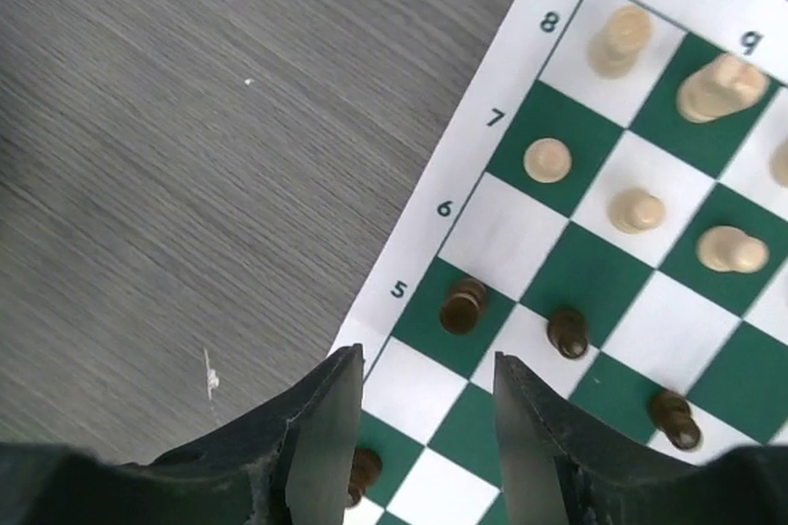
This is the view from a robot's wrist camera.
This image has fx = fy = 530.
Which vertical edge of the frame is not the closest one to the dark brown pawn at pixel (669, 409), left or right?
1: right
2: left

2

Between saying the dark brown pawn is on the photo's right and saying it is on the photo's left, which is accurate, the first or the second?
1: the second
2: the first

2

Which way should the board at pixel (684, 328) slide to reach the farther side edge of the photo, right or left?
1: right
2: left

2

